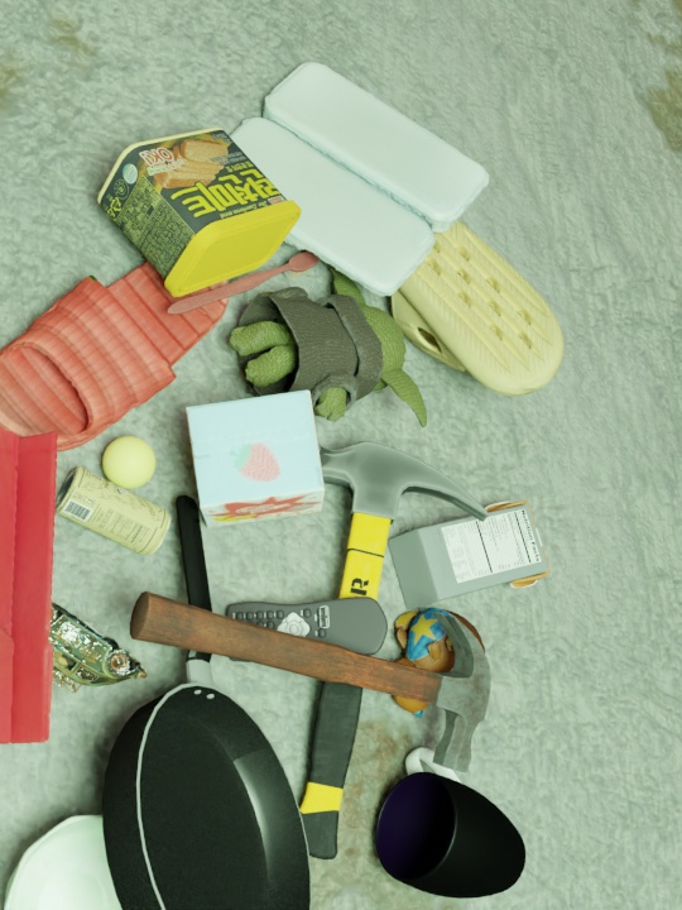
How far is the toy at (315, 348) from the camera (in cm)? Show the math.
Edges: (228, 342), (405, 342)
Actual size ≈ 14.6 cm
Size in pixels = 405 - 228 = 177 px
Focal length ≈ 1160 px
Distance = focal length · actual size / size in pixels = 1160 · 14.6 / 177 = 95.7 cm
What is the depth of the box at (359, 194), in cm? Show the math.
Edges: (241, 122), (431, 249)
Actual size ≈ 20.1 cm
Size in pixels = √((431 - 241)² + (249 - 122)²) = 229 px
Distance = focal length · actual size / size in pixels = 1160 · 20.1 / 229 = 101.8 cm
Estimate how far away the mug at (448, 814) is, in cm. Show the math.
Edges: (388, 790), (506, 890)
Actual size ≈ 12.1 cm
Size in pixels = √((506 - 388)² + (890 - 790)²) = 155 px
Distance = focal length · actual size / size in pixels = 1160 · 12.1 / 155 = 90.6 cm
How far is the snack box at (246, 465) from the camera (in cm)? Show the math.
Edges: (193, 467), (320, 449)
Actual size ≈ 9.7 cm
Size in pixels = √((320 - 193)² + (467 - 449)²) = 128 px
Distance = focal length · actual size / size in pixels = 1160 · 9.7 / 128 = 87.9 cm
